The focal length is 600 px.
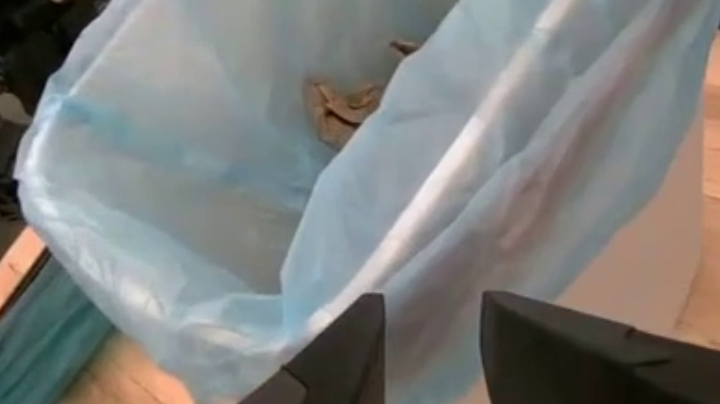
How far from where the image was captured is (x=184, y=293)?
14.9 centimetres

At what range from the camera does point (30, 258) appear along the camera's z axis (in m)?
0.75

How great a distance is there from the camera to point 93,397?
1.882ft

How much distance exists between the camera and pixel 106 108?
231 mm

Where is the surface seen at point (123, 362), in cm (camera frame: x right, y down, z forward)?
(-22.6, 15.4, 57.8)

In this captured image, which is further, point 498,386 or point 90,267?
point 90,267

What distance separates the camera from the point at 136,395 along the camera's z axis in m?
0.55

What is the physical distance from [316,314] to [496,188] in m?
0.04

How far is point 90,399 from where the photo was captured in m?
0.57

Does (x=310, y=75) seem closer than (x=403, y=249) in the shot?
No

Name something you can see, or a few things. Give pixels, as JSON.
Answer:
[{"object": "pale-blue bag", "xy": [392, 152]}]

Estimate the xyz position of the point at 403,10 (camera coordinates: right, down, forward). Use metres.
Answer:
(0.022, -0.095, 0.299)

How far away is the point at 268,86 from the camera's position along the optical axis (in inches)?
10.79

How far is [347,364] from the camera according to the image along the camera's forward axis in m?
0.08

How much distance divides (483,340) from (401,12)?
22.8 cm

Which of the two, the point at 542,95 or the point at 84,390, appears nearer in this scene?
the point at 542,95

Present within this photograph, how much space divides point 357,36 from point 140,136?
0.379 ft

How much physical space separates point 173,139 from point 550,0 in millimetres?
171
